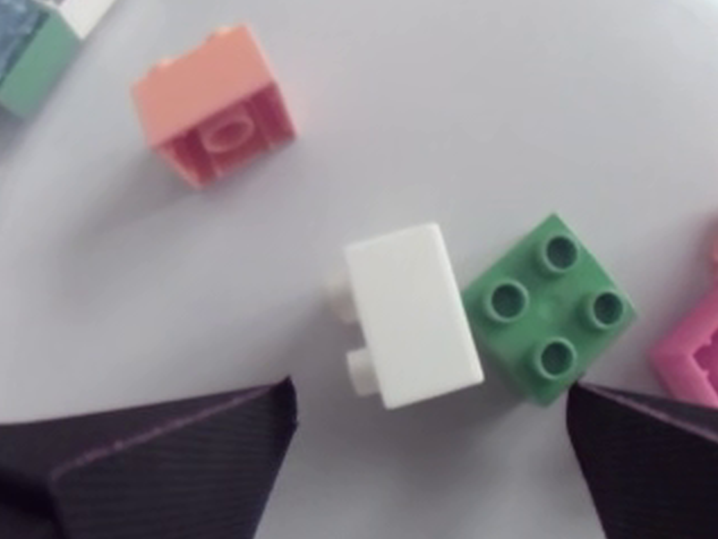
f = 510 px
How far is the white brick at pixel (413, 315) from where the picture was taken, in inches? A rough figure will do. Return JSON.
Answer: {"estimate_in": 4}
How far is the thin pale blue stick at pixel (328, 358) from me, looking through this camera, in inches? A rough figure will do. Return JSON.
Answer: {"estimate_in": null}
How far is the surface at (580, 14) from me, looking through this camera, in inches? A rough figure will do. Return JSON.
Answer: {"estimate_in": 5}
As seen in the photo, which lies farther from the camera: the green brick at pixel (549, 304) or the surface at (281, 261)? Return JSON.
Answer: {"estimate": "surface at (281, 261)"}
